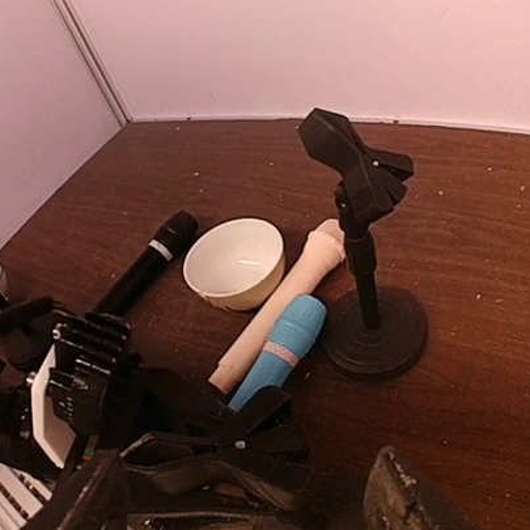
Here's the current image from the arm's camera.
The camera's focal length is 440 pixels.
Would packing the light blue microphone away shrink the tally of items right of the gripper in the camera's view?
Yes.

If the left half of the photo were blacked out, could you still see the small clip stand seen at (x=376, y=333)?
Yes.

